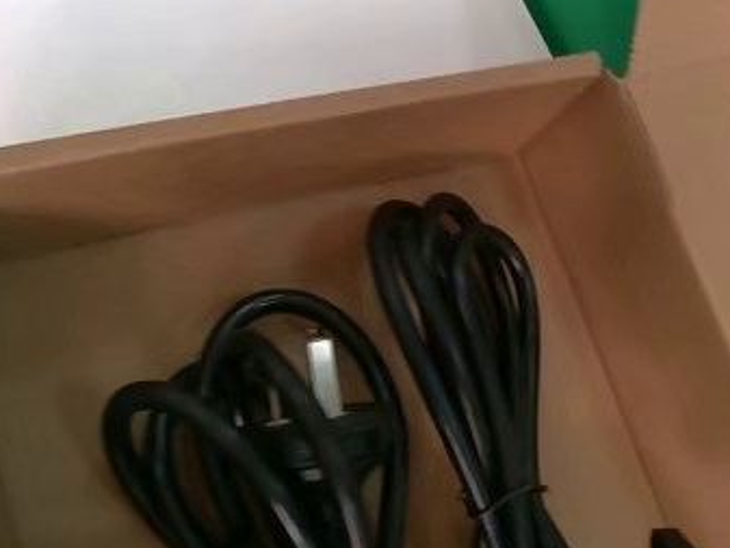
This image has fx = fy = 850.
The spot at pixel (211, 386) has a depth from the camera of 209 mm.
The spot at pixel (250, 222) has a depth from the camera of 240 mm.
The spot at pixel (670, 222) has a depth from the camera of 227 mm.
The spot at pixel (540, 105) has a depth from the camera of 240 mm.
